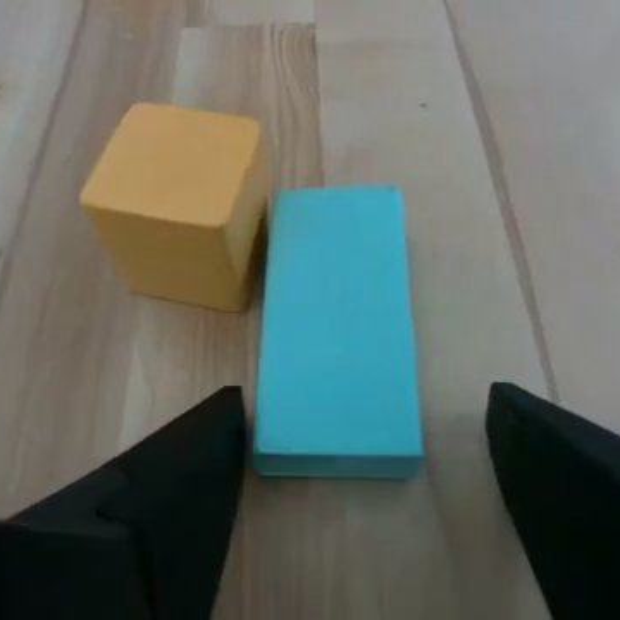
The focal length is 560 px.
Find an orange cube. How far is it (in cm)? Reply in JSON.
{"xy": [176, 204], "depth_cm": 10.2}
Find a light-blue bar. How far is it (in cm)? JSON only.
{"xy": [336, 328], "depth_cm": 10.5}
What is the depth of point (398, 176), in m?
0.15
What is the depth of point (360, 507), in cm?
10.3
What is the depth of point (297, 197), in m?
0.12
